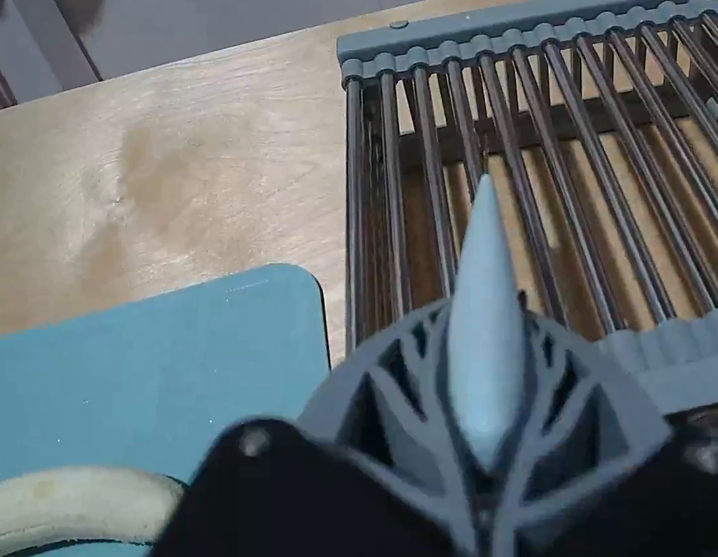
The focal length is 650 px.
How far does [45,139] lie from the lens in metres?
0.50

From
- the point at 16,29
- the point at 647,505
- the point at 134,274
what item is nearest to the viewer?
the point at 647,505

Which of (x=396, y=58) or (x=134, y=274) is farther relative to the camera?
(x=134, y=274)

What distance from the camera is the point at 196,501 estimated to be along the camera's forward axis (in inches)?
3.13

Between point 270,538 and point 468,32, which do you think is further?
point 468,32

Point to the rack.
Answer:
(653, 161)

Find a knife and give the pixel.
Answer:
[484,325]

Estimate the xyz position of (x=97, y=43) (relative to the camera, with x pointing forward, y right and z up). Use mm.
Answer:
(1685, -708, 595)

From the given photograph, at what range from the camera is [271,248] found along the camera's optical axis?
0.37 metres

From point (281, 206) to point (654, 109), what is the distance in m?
0.22

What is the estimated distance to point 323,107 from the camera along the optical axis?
0.44 meters

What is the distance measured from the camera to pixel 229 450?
0.285 ft

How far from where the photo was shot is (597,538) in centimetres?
6.7

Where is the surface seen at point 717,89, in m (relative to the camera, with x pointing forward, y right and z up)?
(0.248, 0.154, 0.078)

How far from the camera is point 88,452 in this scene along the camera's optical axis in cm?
31.8

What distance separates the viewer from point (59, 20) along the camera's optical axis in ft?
5.17

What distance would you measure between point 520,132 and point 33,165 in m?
0.35

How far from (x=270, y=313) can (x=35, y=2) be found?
1.50m

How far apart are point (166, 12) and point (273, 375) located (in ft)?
5.14
